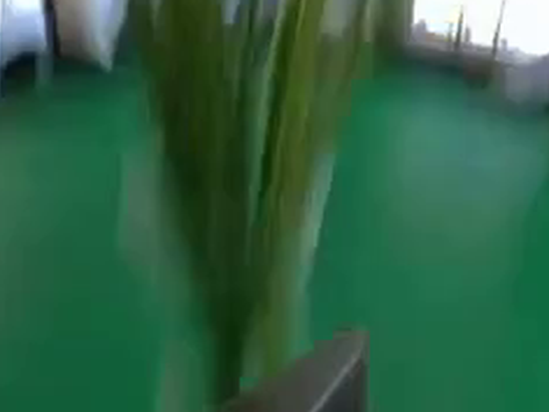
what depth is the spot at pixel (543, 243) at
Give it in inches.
In this image, the depth of the spot at pixel (543, 243) is roughly 18.6 in.
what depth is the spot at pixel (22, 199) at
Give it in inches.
In this image, the depth of the spot at pixel (22, 199) is roughly 20.9 in.
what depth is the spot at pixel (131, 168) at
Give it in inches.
In this image, the depth of the spot at pixel (131, 168) is roughly 22.5 in.
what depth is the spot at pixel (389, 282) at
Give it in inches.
In this image, the depth of the spot at pixel (389, 282) is roughly 17.1 in.
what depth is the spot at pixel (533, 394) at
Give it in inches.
In this image, the depth of the spot at pixel (533, 394) is roughly 13.5 in.
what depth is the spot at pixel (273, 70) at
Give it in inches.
In this image, the depth of the spot at pixel (273, 70) is roughly 5.9 in.
